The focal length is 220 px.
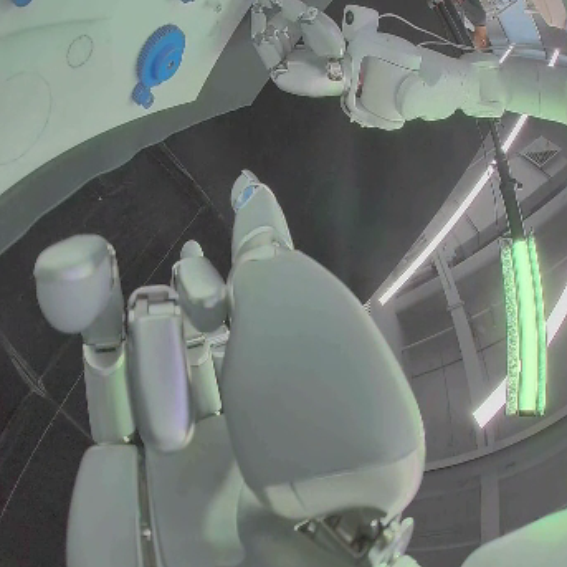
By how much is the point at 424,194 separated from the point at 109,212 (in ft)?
5.075

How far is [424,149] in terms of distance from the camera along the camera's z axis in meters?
1.012

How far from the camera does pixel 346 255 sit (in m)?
1.322

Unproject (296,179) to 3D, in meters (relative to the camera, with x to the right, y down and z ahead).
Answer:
(0.072, -0.425, 1.093)

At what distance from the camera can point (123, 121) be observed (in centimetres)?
19.8

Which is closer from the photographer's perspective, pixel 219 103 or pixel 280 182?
pixel 219 103

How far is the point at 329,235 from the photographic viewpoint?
1.254m

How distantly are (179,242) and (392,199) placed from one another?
1119 mm

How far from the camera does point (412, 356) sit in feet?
9.006

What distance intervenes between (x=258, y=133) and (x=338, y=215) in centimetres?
54.8

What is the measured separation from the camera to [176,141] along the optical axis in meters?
0.889

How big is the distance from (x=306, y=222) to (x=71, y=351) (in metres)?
1.146

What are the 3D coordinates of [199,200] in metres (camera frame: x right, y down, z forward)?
(-0.406, -0.323, 1.003)

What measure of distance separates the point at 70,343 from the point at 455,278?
3.736 meters

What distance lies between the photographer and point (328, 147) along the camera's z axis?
3.324 ft

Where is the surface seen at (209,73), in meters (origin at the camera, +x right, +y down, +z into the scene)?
(-0.122, -0.291, 0.304)

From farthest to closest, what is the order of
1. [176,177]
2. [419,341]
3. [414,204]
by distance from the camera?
[419,341], [414,204], [176,177]

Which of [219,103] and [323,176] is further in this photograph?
[323,176]

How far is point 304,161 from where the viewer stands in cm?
104.6

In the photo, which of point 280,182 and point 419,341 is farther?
point 419,341

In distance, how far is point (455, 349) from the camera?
2.341 m

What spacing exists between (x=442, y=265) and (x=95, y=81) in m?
3.345

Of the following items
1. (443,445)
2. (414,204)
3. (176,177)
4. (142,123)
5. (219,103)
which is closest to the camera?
(142,123)
